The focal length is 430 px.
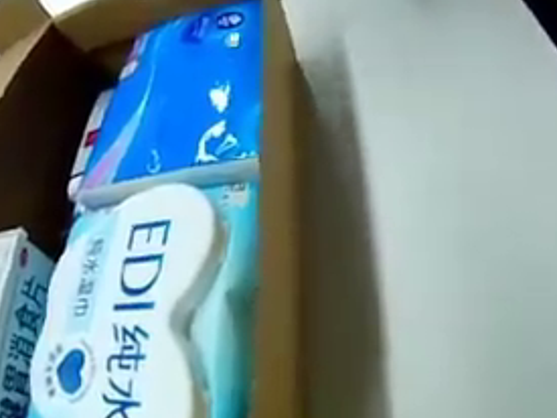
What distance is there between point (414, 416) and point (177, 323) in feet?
0.332

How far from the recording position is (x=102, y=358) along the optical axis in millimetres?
126

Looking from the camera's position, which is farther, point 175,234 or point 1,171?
point 1,171

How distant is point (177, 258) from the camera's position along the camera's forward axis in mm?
141

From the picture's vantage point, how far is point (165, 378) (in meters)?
0.117

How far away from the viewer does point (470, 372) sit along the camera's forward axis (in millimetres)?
155

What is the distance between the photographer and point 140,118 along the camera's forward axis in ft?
0.658

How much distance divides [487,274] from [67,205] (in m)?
0.232

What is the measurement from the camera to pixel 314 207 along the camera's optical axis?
21.7cm

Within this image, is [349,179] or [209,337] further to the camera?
[349,179]

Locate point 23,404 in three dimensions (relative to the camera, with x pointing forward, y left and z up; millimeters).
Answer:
(143, 109, -80)

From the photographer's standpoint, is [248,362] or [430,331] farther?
[430,331]

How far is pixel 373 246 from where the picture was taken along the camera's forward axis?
19.8 cm

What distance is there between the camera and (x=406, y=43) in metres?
0.279

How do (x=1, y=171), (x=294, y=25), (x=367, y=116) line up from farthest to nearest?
(x=294, y=25) > (x=367, y=116) > (x=1, y=171)

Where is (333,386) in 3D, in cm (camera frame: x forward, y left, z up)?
(16.6, -2.3, -7.3)

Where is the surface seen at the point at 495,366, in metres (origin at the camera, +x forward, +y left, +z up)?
(0.153, -0.092, -0.062)

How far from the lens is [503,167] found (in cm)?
20.5

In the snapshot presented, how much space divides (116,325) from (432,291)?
13.2 cm

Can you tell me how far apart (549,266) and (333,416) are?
4.78 inches

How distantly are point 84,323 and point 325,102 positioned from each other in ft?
0.625

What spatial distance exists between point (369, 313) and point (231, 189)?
80 millimetres

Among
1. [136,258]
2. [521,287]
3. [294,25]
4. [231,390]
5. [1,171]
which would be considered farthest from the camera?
[294,25]
